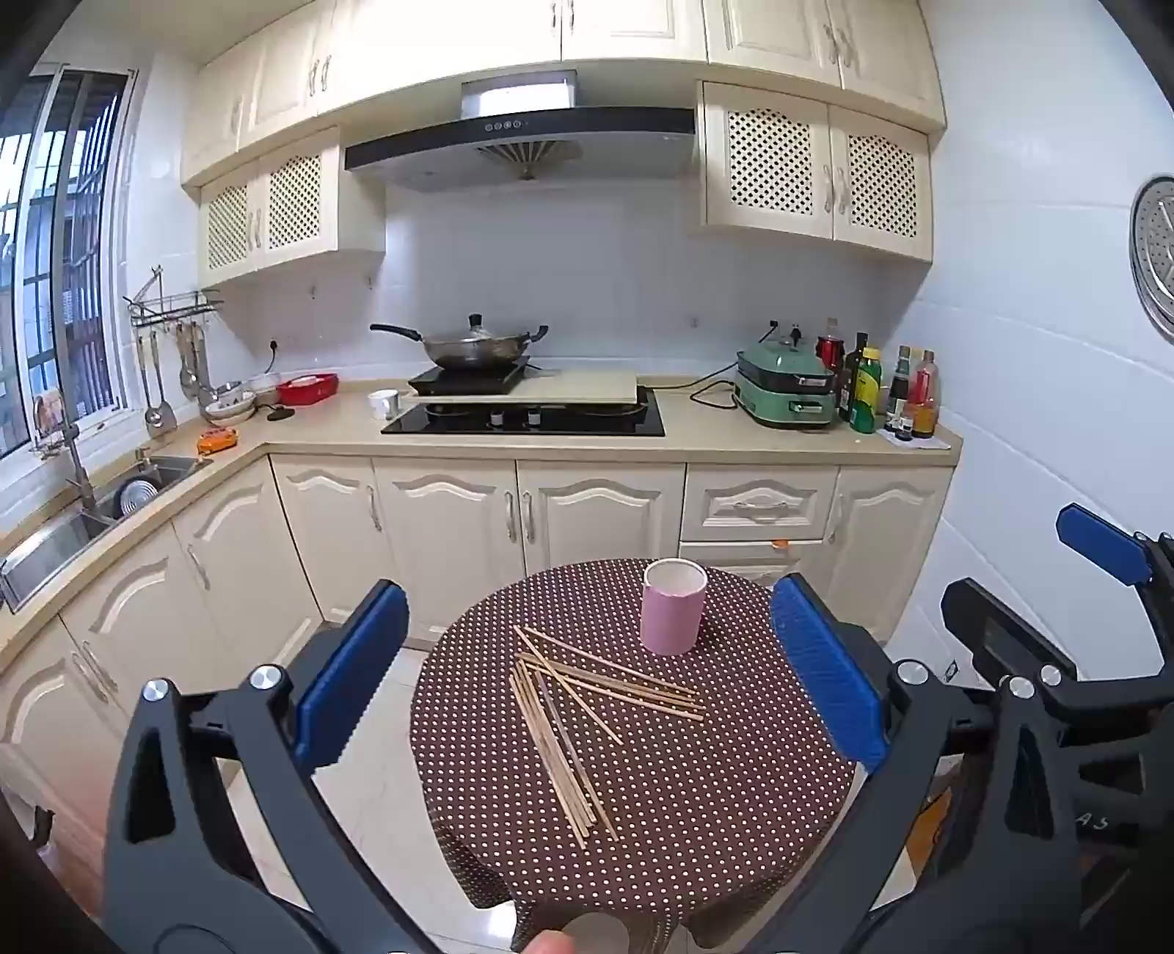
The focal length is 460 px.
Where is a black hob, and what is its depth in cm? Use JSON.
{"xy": [637, 419], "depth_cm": 119.4}
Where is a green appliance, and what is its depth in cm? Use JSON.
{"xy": [784, 385], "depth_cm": 108.0}
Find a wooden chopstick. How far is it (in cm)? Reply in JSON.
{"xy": [527, 641], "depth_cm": 56.4}
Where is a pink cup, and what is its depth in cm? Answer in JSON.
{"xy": [662, 630], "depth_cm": 53.6}
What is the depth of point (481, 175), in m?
1.244
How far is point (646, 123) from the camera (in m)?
0.803
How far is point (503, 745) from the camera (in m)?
0.416
